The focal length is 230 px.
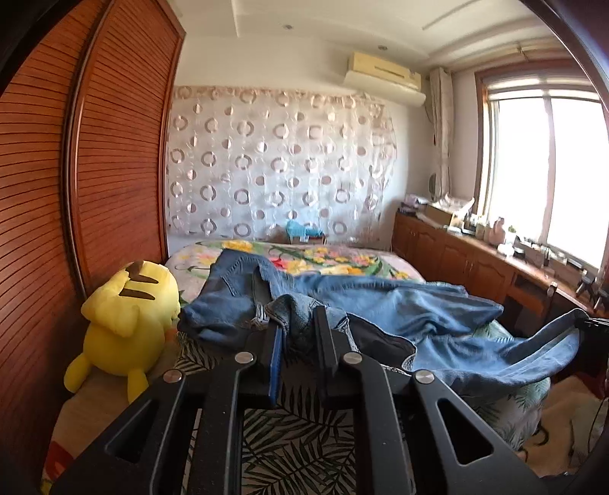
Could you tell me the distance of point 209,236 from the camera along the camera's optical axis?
2.155 meters

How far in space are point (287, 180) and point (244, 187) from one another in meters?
0.402

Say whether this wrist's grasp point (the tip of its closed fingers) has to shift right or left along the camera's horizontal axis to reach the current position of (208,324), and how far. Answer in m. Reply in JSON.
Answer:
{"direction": "left", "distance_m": 0.126}

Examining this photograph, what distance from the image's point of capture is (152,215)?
1032 millimetres

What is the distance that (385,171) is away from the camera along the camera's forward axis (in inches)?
85.32

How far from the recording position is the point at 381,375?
66 mm

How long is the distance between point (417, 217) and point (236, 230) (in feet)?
5.691

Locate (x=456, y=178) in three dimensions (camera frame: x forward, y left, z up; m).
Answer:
(1.854, -1.566, 0.774)

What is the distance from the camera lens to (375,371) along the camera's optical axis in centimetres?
6.8

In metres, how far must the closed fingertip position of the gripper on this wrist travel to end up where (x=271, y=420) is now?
0.188

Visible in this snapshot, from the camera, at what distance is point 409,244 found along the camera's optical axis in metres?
2.137

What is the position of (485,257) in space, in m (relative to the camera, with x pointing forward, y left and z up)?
(1.215, -1.262, -0.013)

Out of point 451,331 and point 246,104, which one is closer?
point 451,331

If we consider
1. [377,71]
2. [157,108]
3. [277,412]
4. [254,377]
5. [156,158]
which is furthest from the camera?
[377,71]

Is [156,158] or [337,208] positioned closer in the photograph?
[156,158]

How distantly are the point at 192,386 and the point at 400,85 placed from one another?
2.520m

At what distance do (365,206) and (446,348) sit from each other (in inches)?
82.39

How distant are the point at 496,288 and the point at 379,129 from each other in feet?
5.875

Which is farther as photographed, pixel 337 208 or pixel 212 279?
pixel 337 208

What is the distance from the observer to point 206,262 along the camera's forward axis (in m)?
1.129

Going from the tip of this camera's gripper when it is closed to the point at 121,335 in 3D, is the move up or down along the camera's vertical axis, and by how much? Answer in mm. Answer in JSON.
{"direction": "down", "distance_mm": 136}

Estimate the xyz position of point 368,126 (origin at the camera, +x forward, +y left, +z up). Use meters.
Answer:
(1.992, -0.689, 1.269)

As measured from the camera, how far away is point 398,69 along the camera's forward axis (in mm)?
1665

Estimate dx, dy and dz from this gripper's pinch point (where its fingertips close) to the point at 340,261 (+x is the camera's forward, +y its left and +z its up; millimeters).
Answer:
(1318, -258, 4)

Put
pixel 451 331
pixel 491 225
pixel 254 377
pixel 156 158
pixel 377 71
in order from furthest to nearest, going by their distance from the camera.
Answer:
pixel 377 71 > pixel 491 225 > pixel 156 158 > pixel 451 331 > pixel 254 377

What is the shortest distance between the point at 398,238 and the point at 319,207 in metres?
0.904

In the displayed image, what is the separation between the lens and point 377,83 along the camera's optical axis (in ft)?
5.528
